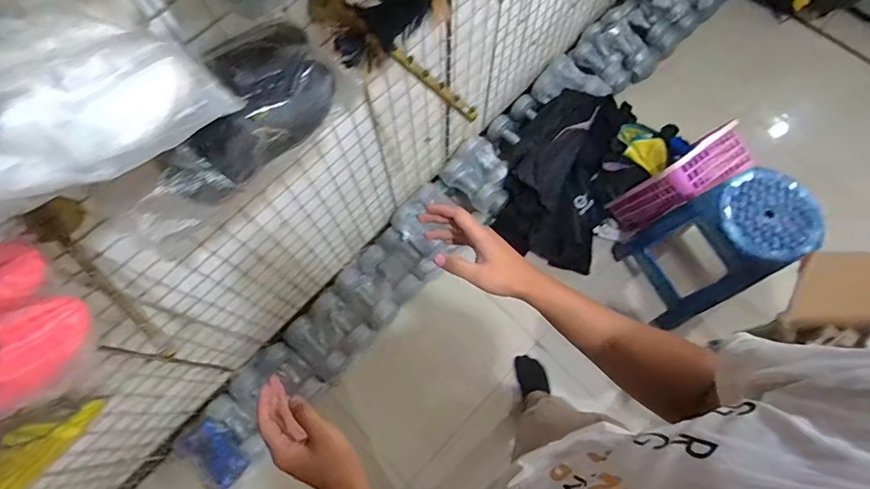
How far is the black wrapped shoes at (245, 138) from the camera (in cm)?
57.6
